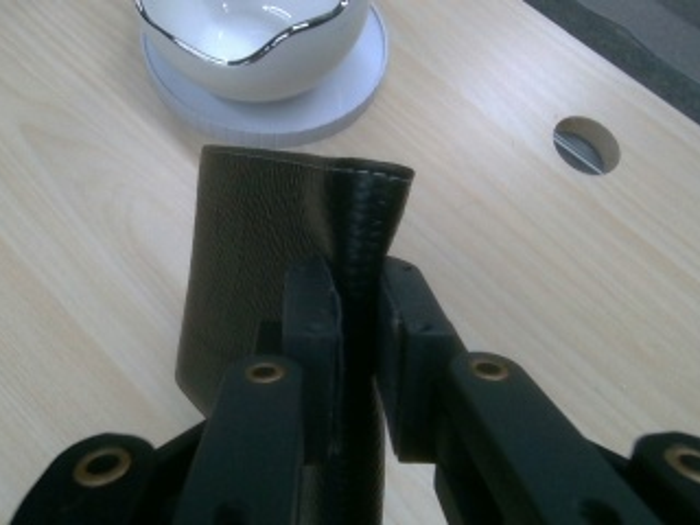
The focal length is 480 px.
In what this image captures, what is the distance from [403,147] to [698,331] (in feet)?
0.70

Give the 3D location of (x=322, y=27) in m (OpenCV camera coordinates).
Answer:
(-0.014, -0.115, 0.232)

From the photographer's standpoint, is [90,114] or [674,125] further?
[674,125]

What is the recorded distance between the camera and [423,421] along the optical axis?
0.262ft

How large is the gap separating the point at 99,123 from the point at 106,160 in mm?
29

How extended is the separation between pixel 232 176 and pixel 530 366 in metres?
0.21

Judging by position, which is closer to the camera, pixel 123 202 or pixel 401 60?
pixel 123 202

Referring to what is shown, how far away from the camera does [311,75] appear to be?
258 millimetres

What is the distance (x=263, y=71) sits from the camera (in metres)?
0.24

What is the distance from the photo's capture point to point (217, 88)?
0.26m

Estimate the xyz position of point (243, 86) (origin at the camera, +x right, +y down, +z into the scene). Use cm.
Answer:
(-5.8, -9.6, 25.4)

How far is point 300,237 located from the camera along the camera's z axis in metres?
0.12

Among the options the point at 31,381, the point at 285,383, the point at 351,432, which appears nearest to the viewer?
the point at 285,383

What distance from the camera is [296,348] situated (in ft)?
0.25

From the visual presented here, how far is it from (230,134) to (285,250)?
7.63 inches

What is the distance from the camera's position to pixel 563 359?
28.8cm

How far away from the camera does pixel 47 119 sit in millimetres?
284
